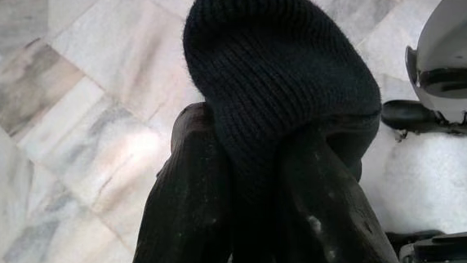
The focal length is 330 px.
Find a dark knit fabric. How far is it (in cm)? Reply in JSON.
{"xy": [275, 69], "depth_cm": 6.6}
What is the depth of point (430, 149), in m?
0.67
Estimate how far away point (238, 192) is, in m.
0.07
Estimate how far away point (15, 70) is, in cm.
111.0
